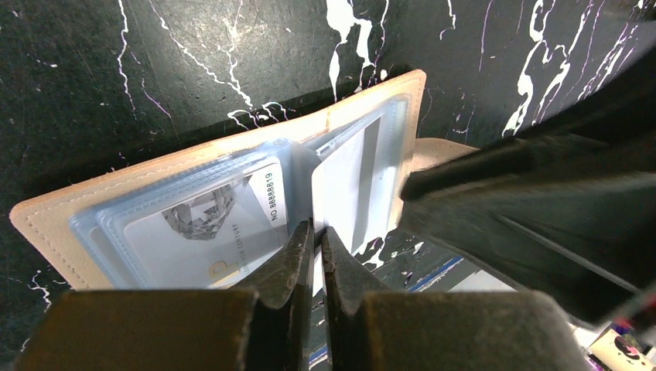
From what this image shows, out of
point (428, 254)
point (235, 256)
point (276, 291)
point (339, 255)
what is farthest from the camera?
point (428, 254)

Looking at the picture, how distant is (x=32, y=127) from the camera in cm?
8.7

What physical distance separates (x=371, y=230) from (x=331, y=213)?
48 millimetres

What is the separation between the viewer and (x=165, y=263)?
4.72 inches

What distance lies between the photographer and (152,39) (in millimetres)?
91

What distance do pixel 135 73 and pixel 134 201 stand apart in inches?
1.52

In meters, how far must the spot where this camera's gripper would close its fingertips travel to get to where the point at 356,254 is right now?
0.074

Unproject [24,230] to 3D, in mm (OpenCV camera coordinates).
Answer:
(-87, 12, 96)

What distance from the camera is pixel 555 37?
206 millimetres

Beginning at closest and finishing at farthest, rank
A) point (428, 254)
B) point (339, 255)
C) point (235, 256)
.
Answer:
point (339, 255)
point (235, 256)
point (428, 254)

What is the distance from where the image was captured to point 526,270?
0.128m

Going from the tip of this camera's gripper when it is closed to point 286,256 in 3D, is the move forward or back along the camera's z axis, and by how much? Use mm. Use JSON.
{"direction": "back", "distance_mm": 50}

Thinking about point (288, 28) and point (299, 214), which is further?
point (299, 214)

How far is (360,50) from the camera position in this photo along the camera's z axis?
0.132m

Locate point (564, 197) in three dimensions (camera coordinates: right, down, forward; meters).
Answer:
(0.079, 0.003, 0.108)

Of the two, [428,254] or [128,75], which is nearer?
[128,75]

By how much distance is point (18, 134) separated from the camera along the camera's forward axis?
0.283ft

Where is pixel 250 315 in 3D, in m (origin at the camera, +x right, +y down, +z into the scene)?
(-0.008, 0.014, 0.036)

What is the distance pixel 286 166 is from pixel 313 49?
4.4 cm

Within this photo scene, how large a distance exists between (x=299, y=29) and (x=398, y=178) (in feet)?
0.312

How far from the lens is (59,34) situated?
80 millimetres

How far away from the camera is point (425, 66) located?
0.157 metres

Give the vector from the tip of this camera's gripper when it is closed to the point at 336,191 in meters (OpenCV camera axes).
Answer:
(0.009, -0.017, 0.000)

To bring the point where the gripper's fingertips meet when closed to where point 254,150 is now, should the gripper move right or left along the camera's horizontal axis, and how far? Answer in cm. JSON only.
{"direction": "left", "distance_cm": 2.2}

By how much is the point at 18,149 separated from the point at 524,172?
0.154 metres

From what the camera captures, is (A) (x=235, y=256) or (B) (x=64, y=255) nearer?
(B) (x=64, y=255)
